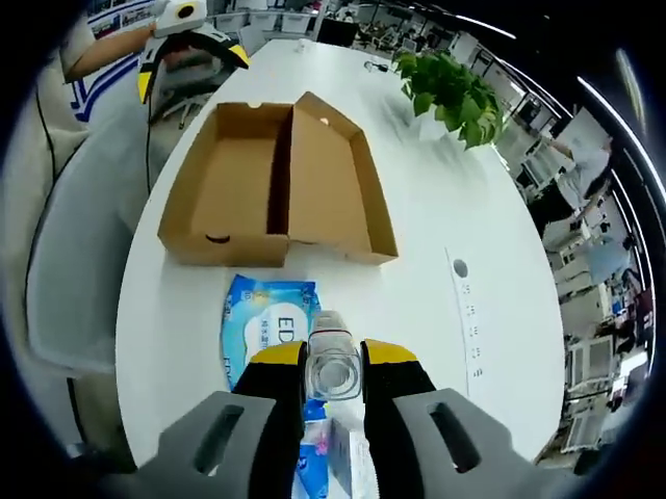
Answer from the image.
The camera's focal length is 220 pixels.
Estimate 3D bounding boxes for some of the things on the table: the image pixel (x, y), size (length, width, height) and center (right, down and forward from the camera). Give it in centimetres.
- open cardboard box: [252, 182]; [31.7, 31.7, 9.1]; [-7.6, -12.4, 32.0] cm

